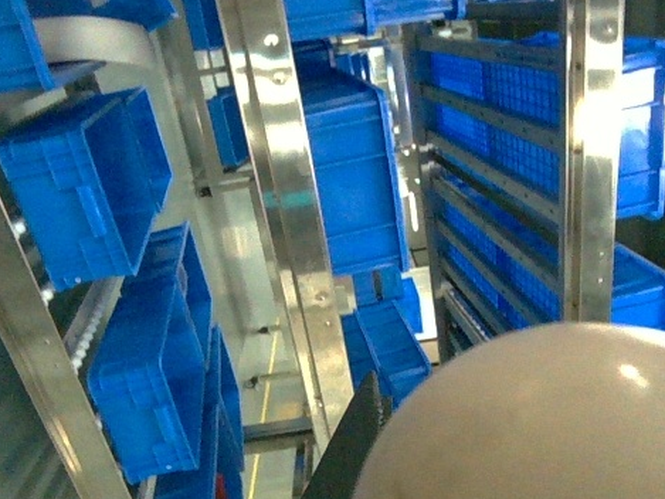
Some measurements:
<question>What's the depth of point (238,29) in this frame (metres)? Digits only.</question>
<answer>0.916</answer>
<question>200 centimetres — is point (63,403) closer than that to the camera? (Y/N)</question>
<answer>Y</answer>
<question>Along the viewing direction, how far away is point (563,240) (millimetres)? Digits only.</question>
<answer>1221</answer>
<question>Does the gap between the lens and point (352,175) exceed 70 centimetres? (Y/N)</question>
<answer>Y</answer>
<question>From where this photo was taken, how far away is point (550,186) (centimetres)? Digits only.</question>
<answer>140.9</answer>
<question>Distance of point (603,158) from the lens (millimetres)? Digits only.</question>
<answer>1119</answer>
